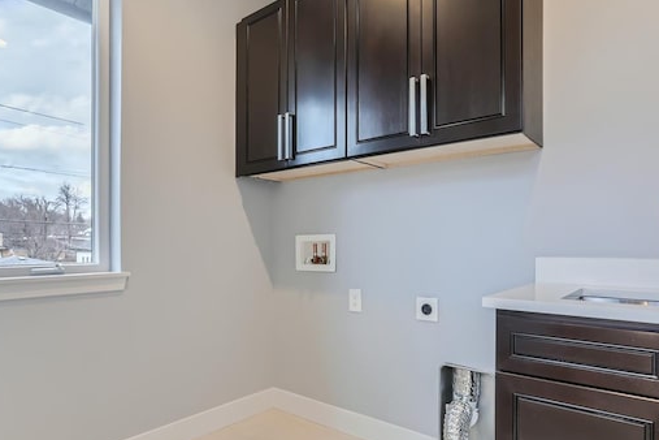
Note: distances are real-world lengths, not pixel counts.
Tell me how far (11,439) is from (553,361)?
197cm

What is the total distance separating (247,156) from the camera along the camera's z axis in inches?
93.9

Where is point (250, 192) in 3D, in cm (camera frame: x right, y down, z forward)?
(-48, -17, 256)

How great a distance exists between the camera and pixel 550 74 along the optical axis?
171 centimetres

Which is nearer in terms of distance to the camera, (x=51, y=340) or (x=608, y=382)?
(x=608, y=382)

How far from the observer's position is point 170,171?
7.14 ft

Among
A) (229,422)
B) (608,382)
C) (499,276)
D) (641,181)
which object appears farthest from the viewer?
(229,422)

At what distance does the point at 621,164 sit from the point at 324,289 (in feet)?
5.00

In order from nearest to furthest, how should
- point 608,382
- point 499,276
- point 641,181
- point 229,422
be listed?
point 608,382 < point 641,181 < point 499,276 < point 229,422

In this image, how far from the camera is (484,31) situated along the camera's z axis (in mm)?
1553

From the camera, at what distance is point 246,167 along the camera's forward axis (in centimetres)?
239

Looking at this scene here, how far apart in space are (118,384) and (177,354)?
11.8 inches

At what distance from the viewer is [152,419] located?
2.06 m

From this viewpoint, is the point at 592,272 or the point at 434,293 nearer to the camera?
the point at 592,272

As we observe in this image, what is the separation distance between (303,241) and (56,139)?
51.4 inches

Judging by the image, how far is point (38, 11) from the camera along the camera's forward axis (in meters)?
1.87

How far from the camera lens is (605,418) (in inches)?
42.4

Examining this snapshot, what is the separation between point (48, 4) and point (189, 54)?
0.61 metres

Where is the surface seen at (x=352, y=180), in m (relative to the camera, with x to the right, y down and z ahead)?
(0.13, -0.21, 2.29)

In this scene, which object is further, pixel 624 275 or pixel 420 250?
pixel 420 250

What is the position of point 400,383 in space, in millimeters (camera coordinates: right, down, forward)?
(356, 812, 2071)

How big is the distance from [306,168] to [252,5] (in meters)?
1.15

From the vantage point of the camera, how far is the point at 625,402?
105 cm
